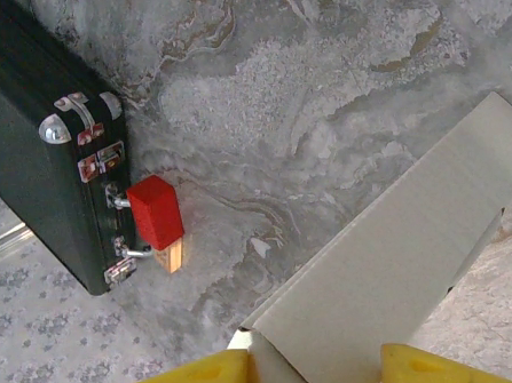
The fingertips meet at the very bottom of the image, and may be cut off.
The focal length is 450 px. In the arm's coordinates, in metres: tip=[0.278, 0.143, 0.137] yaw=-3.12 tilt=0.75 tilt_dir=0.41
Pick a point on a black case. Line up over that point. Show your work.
Black case: at (44, 119)
Where the gripper would land: (317, 368)
Gap right in the image ≈ -0.301 m
Gap up in the image ≈ -0.072 m (measured parallel to the ground, though from here the point appears above the landing spot)
Image right, in the arm's axes = (cos(yaw), sin(yaw)) = (cos(-3.12), sin(-3.12)) = (-1.000, -0.022)
Image up, in the arm's axes = (-sin(yaw), cos(yaw)) = (0.022, -1.000)
Move = gap right × image right + gap up × image up = -0.301 × (-1.000, -0.022) + (-0.072) × (0.022, -1.000) = (0.299, 0.079) m
Goal = tip + move = (0.278, 0.143) + (0.299, 0.079) = (0.577, 0.222) m
Distance to move = √(0.299² + 0.079²) = 0.309 m
Lined up already (within 0.02 m)? 0.309 ≥ 0.02, so no
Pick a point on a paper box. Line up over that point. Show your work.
Paper box: at (372, 285)
Where the gripper would land: (317, 368)
Gap right in the image ≈ -0.002 m
Gap up in the image ≈ 0.003 m
Image right, in the arm's axes = (cos(yaw), sin(yaw)) = (cos(-3.12), sin(-3.12)) = (-1.000, -0.022)
Image up, in the arm's axes = (-sin(yaw), cos(yaw)) = (0.022, -1.000)
Move = gap right × image right + gap up × image up = -0.002 × (-1.000, -0.022) + 0.003 × (0.022, -1.000) = (0.002, -0.003) m
Goal = tip + move = (0.278, 0.143) + (0.002, -0.003) = (0.280, 0.140) m
Distance to move = √(0.002² + (-0.003)²) = 0.004 m
Lined up already (within 0.02 m)? 0.004 < 0.02, so yes
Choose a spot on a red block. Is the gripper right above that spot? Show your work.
Red block: at (154, 201)
Where the gripper would land: (317, 368)
Gap right in the image ≈ -0.257 m
Gap up in the image ≈ -0.153 m (measured parallel to the ground, though from here the point appears above the landing spot)
Image right, in the arm's axes = (cos(yaw), sin(yaw)) = (cos(-3.12), sin(-3.12)) = (-1.000, -0.022)
Image up, in the arm's axes = (-sin(yaw), cos(yaw)) = (0.022, -1.000)
Move = gap right × image right + gap up × image up = -0.257 × (-1.000, -0.022) + (-0.153) × (0.022, -1.000) = (0.254, 0.159) m
Goal = tip + move = (0.278, 0.143) + (0.254, 0.159) = (0.532, 0.302) m
Distance to move = √(0.254² + 0.159²) = 0.300 m
Lined up (within 0.02 m)? 0.300 ≥ 0.02, so no
